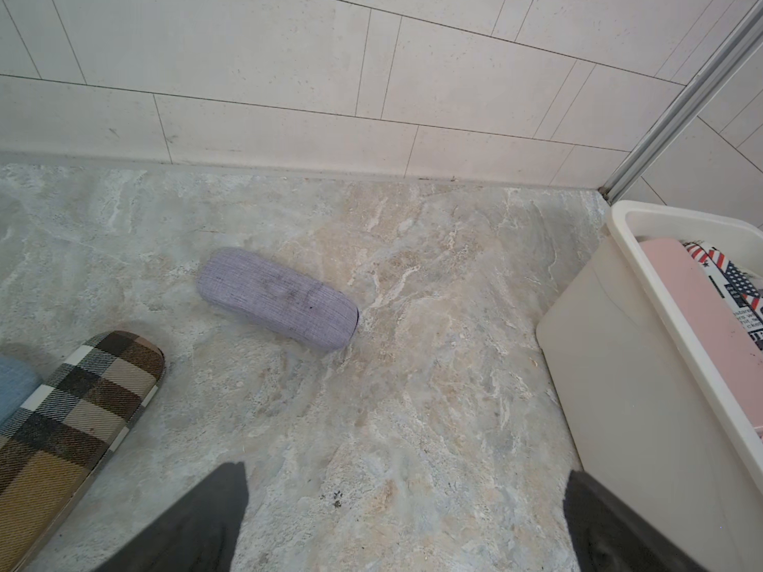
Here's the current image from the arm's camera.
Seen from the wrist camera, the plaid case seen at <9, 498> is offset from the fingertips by 24.3 centimetres to the left.
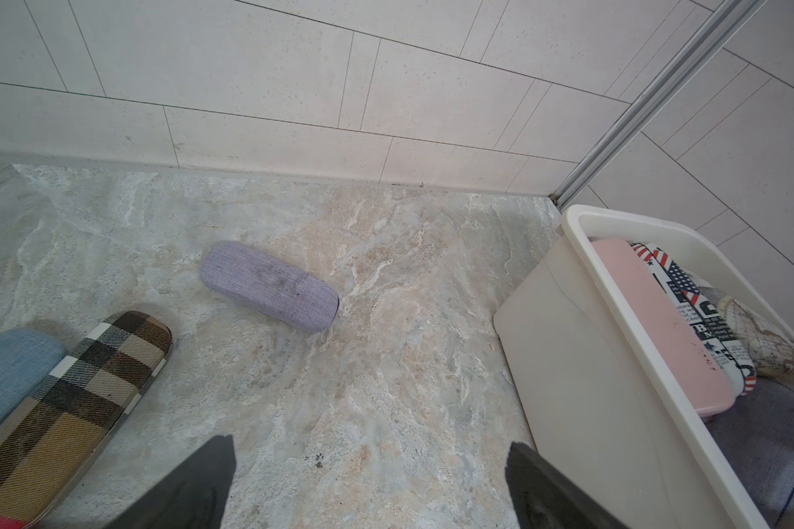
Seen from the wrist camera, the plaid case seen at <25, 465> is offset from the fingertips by 23.9 centimetres to the left.
